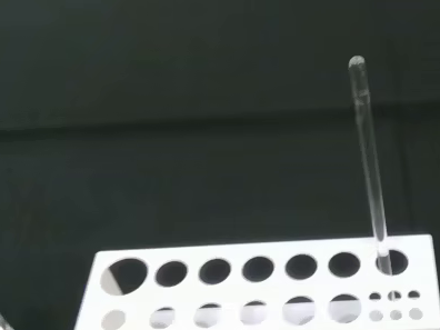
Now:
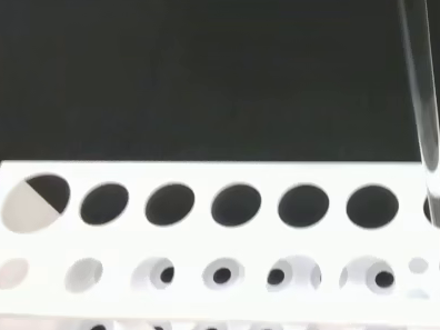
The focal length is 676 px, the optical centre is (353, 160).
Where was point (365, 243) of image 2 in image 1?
[341, 286]
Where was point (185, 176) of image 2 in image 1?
[223, 253]
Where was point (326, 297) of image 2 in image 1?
[318, 318]
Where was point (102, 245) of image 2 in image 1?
[173, 298]
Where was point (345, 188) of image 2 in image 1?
[326, 255]
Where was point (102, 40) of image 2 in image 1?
[132, 176]
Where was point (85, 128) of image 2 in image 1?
[125, 238]
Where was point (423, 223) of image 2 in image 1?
[376, 272]
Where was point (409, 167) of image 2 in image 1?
[366, 239]
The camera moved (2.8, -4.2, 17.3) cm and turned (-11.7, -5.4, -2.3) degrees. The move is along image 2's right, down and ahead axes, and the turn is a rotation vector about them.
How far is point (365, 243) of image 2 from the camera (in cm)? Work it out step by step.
Match in image 1: (341, 286)
Lens distortion: small
With the camera's turn undone = (341, 286) rotated by (11.7, 5.4, 2.3) degrees = (402, 147)
Parallax in y = 147 - 243 = -96 px
Pixels from centre = 147 - 160 = -13 px
Depth = (focal length * move down - pixels from centre * move ahead) / parallax = (676 * (-4.2) - (-13) * 17.3) / (-96) = (-2839.2 - (-224.9)) / (-96) = -2614.3 / (-96) = 27.2 cm
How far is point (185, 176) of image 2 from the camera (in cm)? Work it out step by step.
Match in image 1: (223, 253)
Lens distortion: small
With the camera's turn undone = (223, 253) rotated by (11.7, 5.4, 2.3) degrees = (288, 110)
Parallax in x = 288 - 185 = 103 px
Pixels from centre = 288 - 353 = -65 px
Depth = (focal length * move right - pixels from centre * move ahead) / parallax = (676 * 2.8 - (-65) * 17.3) / 103 = (1892.8 - (-1124.5)) / 103 = 3017.3 / 103 = 29.3 cm
